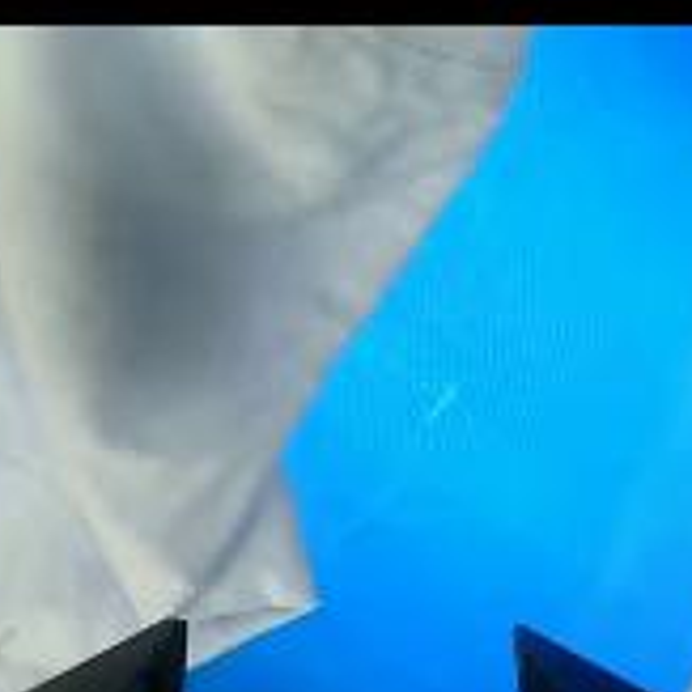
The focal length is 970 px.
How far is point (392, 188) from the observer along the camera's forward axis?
0.912ft

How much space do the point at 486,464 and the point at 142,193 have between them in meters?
0.13

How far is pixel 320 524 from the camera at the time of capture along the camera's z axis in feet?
1.00

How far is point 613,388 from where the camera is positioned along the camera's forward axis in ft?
0.94

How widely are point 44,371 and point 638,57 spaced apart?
0.19m

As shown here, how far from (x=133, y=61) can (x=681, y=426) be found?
7.31 inches

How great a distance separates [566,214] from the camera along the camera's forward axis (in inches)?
10.87

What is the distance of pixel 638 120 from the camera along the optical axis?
10.58 inches

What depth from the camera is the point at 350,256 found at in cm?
28.4

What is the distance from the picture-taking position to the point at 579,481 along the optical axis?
29.4cm

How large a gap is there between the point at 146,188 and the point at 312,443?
0.297 ft

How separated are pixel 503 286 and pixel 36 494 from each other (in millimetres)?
163

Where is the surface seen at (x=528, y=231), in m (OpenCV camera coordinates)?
(0.050, -0.031, 0.278)

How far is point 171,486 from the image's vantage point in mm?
306

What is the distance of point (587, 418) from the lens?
0.29m

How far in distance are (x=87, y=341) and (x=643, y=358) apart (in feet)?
0.53

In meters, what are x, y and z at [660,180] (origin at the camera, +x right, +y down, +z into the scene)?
(0.083, -0.044, 0.272)

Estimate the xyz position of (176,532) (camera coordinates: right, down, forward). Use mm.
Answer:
(-55, 60, 309)
